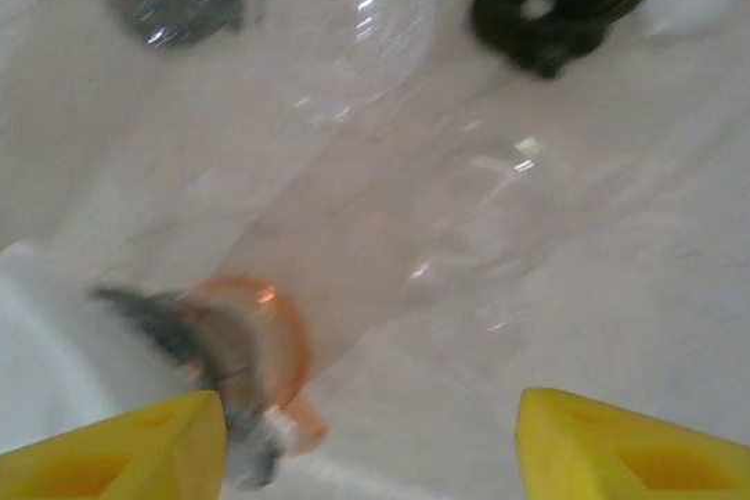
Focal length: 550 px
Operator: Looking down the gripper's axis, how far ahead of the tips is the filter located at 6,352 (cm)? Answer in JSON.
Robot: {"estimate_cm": 8.0}
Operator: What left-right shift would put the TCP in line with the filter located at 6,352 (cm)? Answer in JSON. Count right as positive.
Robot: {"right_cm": -12.6}
